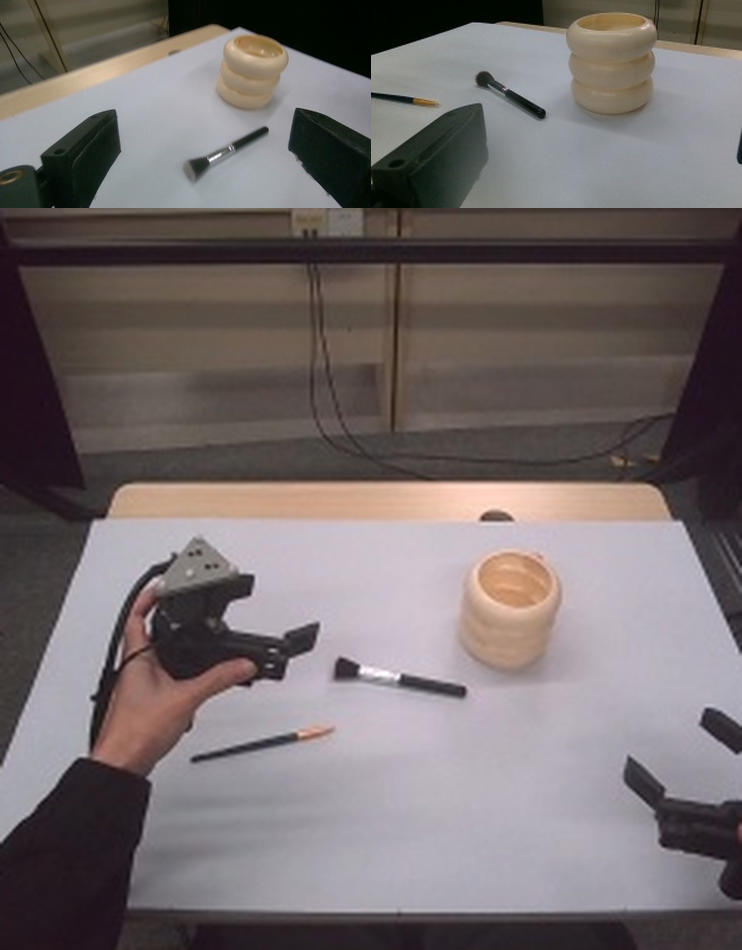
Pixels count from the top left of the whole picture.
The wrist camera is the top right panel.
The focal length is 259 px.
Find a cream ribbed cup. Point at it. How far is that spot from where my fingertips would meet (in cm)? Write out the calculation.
Where the fingertips would meet: pixel (608, 109), depth ≈ 11.2 cm
Cream ribbed cup: pixel (612, 62), depth ≈ 26.8 cm
Ahead = object depth − fingertip depth = 26.8 − 11.2 = 15.6 cm
Right of the fingertips ≈ 1.6 cm
Down from the fingertips ≈ -4.0 cm
Total distance = √(ahead² + right² + down²) = √(15.6² + 1.6² + (-4.0)²) = 16.2 cm
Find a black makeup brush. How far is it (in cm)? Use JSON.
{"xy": [510, 95], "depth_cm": 33.5}
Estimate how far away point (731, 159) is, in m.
0.233
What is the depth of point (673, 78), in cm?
37.9
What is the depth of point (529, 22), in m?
1.537
